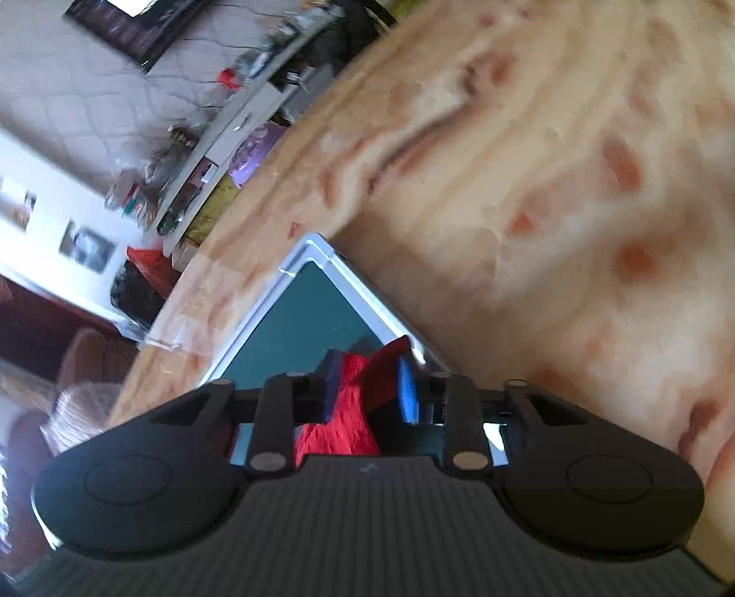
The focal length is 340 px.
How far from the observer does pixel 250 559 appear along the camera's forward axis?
0.03 meters

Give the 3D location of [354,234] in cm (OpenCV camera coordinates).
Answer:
(-1.3, -3.8, 26.3)

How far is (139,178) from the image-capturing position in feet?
4.72

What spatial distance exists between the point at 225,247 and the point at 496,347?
36.5 cm

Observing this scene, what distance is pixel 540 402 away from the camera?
78 mm

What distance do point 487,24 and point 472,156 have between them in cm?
22.4

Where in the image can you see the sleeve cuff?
(356,400)

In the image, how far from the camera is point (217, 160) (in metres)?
1.49

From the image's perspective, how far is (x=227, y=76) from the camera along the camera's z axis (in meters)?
1.44

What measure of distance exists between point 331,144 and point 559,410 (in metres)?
0.35

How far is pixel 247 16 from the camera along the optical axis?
1.34m

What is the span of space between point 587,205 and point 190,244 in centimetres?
179.3

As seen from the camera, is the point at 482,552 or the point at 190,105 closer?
the point at 482,552

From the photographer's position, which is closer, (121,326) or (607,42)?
(607,42)

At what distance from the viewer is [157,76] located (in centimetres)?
129.9

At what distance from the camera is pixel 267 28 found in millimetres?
1436

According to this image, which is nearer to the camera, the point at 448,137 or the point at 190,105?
the point at 448,137

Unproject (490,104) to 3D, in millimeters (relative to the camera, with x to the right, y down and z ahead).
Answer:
(94, -142, 234)
